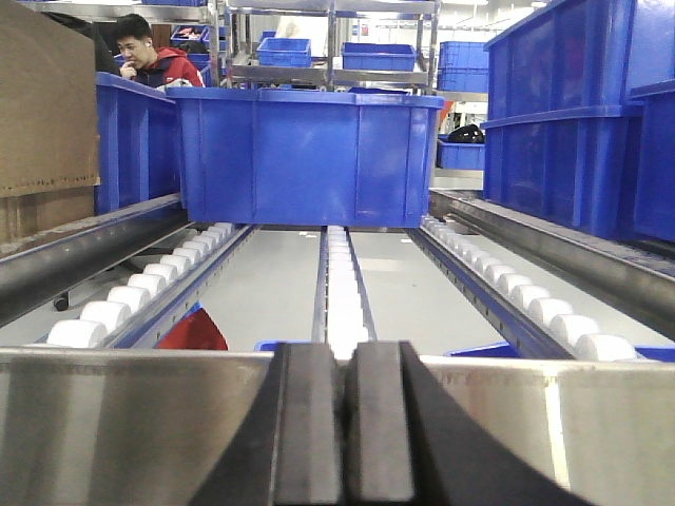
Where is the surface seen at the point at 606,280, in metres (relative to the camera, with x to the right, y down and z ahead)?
(0.239, 0.040, 0.461)

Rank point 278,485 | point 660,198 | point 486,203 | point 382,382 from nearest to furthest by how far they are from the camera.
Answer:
point 278,485 → point 382,382 → point 660,198 → point 486,203

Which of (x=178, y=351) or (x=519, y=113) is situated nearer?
(x=178, y=351)

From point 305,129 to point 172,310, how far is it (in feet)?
1.121

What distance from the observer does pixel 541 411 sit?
200 mm

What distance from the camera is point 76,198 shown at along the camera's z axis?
0.527 meters

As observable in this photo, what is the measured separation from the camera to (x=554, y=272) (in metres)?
0.577

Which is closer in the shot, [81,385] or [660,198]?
[81,385]

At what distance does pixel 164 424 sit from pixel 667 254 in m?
0.582

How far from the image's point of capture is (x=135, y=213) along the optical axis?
23.96 inches

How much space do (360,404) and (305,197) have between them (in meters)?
0.618

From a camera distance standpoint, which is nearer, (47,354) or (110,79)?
(47,354)

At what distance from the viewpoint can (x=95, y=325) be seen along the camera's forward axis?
0.309m

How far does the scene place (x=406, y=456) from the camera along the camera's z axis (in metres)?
0.078

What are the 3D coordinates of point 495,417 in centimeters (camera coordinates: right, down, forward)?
(6.2, 7.0, 20.2)

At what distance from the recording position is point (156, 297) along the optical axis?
0.391 metres

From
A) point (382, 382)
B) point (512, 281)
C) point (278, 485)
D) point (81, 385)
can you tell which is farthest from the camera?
point (512, 281)

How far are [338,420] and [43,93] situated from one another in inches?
18.39

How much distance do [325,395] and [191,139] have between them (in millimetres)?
636

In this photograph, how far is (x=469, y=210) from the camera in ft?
2.738

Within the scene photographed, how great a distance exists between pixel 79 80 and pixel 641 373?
0.519m

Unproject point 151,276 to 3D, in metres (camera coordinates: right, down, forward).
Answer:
(-0.146, 0.032, 0.414)

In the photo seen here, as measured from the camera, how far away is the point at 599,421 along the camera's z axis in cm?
19.9
